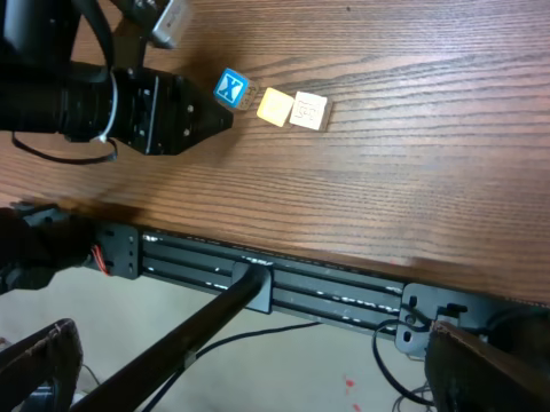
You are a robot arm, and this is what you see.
### Would you say the spot at pixel (484,81) or the spot at pixel (75,184) is farther from the camera?
spot at pixel (75,184)

### Now find how far the spot at pixel (75,184) is from the spot at pixel (323,307). Answer in millimetres. Roughly is fine. Leave out the unit.
377

### Estimate, in the real 3D scene, the distance from the spot at pixel (527,119) to the spot at pixel (160,251). Answer in millimetres. Roughly is fine. Leave out the unit.
392

### Need to know the nearer one: the spot at pixel (323,307) or the spot at pixel (135,117).
spot at pixel (135,117)

### Compared with the spot at pixel (320,64), is the spot at pixel (160,251) farther from the camera?
yes

### Does the spot at pixel (527,119) lie beyond 700 millimetres of the camera?
no

### I'm wondering how far the spot at pixel (320,64) is from the spot at pixel (484,81). Answer in millimetres. Roughly is fine. Leave out the unit.
144

